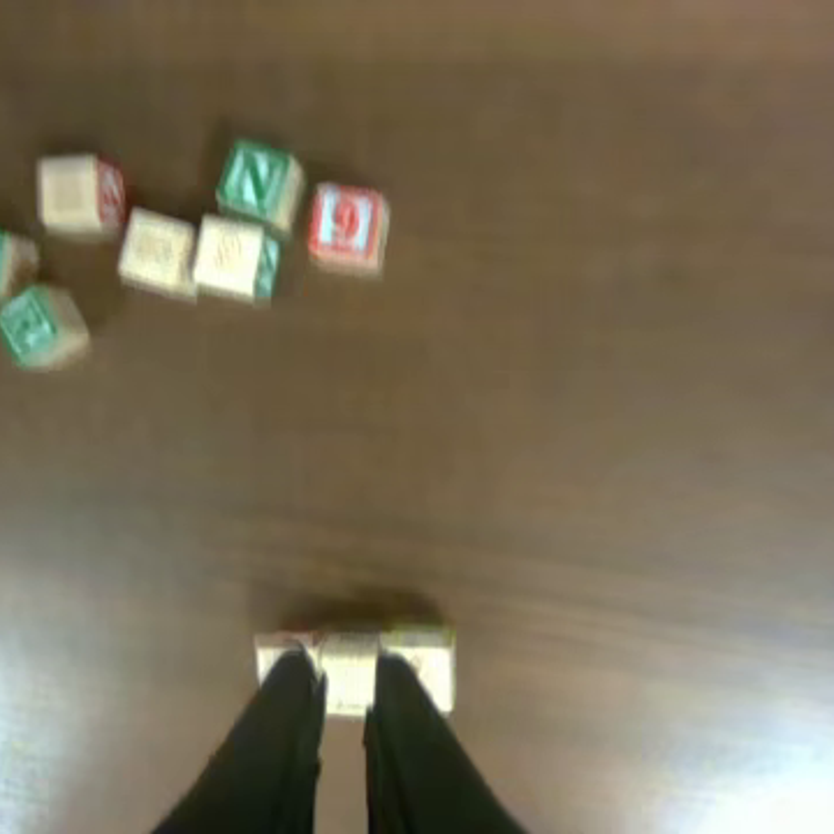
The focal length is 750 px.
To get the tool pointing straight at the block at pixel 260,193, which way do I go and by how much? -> left: 39 millimetres, then up: 19 millimetres
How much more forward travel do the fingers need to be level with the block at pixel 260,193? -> approx. 291 millimetres
